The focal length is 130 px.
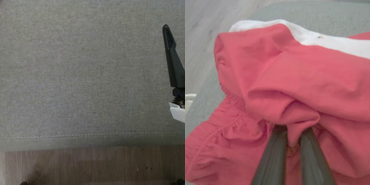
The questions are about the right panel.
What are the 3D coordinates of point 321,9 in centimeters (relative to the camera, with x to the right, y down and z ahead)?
(6.0, -11.4, 16.9)

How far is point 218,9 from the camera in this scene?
91.4 cm

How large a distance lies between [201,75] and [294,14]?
0.66 m

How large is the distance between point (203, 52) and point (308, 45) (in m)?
0.79

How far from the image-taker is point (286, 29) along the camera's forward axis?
12.3cm

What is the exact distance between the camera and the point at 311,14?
0.17 meters

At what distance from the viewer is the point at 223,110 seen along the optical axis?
133 mm

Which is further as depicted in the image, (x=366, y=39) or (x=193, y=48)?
(x=193, y=48)

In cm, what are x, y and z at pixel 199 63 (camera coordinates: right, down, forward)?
(-41.3, -15.2, 71.9)

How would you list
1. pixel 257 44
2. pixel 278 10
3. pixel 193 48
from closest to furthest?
pixel 257 44
pixel 278 10
pixel 193 48

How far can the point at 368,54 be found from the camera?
10.4 centimetres

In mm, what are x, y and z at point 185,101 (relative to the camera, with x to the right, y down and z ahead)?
(-313, 33, 457)

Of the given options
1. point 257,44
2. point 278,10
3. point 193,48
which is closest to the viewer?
point 257,44

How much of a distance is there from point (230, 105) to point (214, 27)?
86.7 centimetres

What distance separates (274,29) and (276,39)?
11 mm

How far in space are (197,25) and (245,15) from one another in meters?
0.32

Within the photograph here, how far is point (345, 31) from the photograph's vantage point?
141 mm

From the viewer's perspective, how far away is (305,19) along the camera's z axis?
163 mm

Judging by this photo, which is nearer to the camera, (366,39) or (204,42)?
(366,39)

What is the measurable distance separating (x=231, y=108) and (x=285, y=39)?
8.6cm

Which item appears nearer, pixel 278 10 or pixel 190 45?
pixel 278 10

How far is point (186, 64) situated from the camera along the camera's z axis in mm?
735

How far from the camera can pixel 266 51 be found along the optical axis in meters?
0.11
